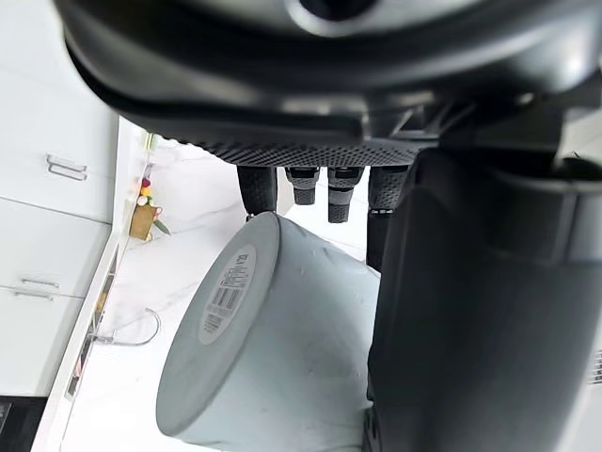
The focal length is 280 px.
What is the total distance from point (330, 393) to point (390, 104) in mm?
70

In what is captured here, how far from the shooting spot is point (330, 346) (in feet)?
0.256

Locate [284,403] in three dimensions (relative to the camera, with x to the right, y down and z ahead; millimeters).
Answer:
(-8, 42, 73)

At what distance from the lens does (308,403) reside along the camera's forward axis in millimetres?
74

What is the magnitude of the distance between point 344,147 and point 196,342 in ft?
0.252

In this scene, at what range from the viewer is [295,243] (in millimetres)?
86

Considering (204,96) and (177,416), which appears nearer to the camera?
(204,96)

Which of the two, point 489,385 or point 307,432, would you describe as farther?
point 307,432

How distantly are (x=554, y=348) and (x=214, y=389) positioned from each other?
0.070 meters

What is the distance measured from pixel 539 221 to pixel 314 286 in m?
0.054

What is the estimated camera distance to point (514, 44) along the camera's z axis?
41mm

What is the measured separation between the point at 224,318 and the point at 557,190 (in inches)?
3.26

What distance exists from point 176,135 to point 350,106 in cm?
3.9

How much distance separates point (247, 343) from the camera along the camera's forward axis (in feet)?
0.231

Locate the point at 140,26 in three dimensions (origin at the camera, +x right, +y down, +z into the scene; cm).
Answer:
(-2.7, -3.3, 4.3)

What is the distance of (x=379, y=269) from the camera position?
0.136 meters

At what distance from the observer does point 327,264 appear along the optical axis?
3.44 inches

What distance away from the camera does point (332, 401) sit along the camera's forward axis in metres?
0.075

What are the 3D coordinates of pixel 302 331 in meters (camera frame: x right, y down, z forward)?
(-0.004, 0.025, 0.076)

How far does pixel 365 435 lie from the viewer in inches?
3.03

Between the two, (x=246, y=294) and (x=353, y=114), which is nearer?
(x=353, y=114)
